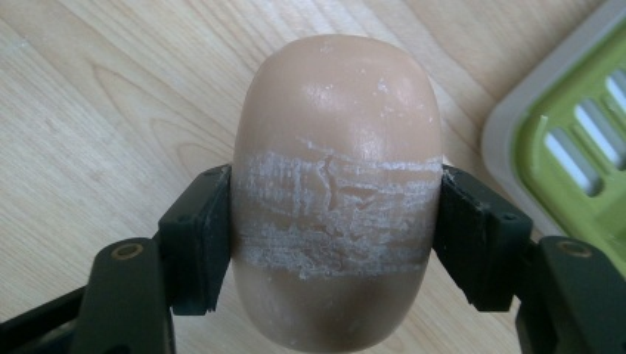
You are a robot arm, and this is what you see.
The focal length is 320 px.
Is distance camera to the spot at <279, 245> smaller than 4 cm? Return JSON.
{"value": false}
Is distance camera to the spot at <600, 171> smaller than 9 cm? Return JSON.
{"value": false}
Is distance camera to the spot at <52, 99> smaller than 30 cm? Return JSON.
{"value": true}
Is distance camera to the spot at <83, 232> smaller than 19 cm? Return JSON.
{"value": true}
